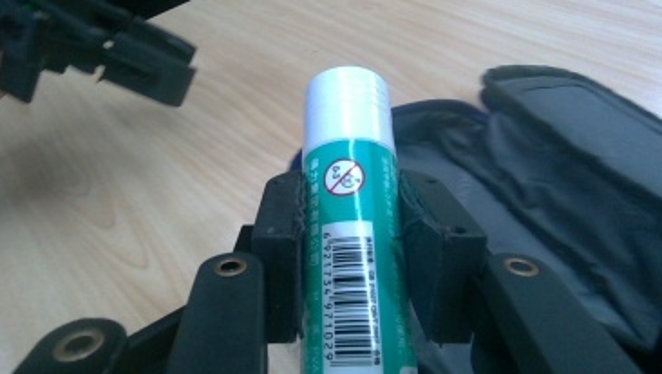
* **the point at [518, 183] vs the green glue stick at [349, 226] nearer:** the green glue stick at [349, 226]
* **the point at [447, 78] z distance from camera:** 303 mm
* **the point at [382, 214] vs the point at [661, 165] closest:** the point at [382, 214]
* **sensor-to-point at [151, 217] distance:** 227 mm
